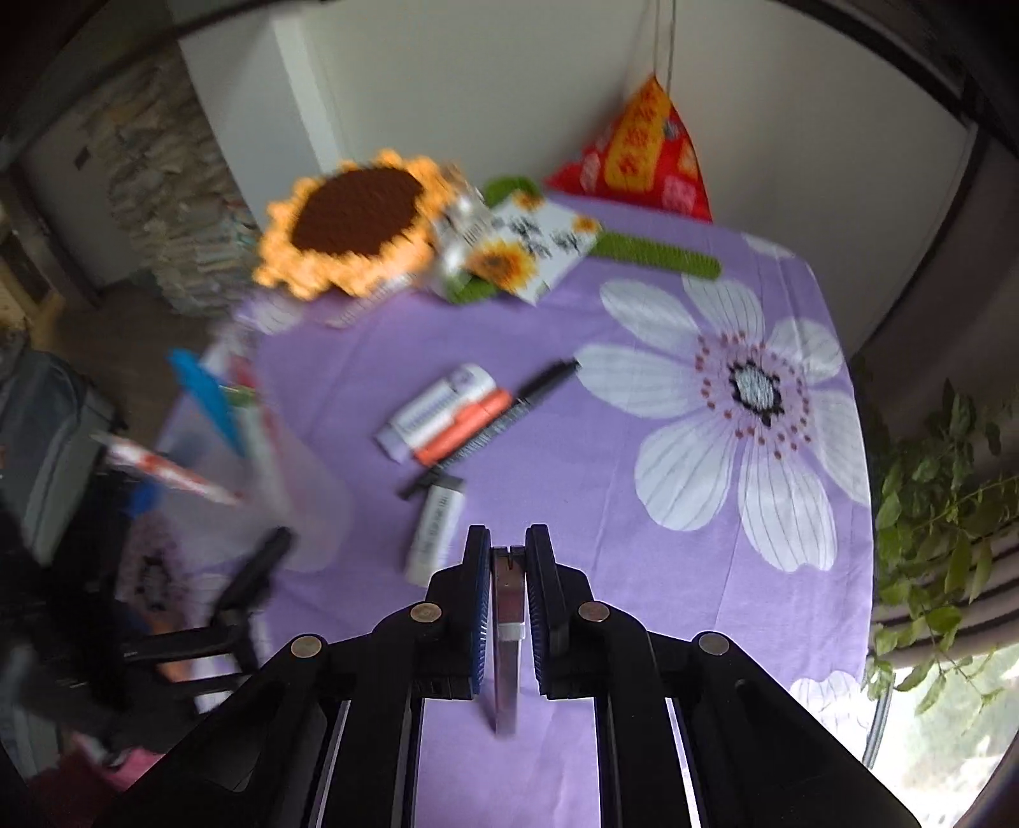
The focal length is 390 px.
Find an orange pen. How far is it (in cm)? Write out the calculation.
Location: (472, 418)
Opposite edges: (418, 461), (506, 391)
Apparent span = √((506 − 418)² + (461 − 391)²) = 112 px
Real span ≈ 6.7 cm
Distance from the camera = focal length × real span ÷ apparent span = 390 × 6.7 ÷ 112 = 23.3 cm
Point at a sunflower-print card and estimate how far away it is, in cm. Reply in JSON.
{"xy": [535, 239], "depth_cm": 28.2}
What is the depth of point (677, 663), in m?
0.066
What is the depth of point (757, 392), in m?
0.238
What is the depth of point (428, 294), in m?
0.298
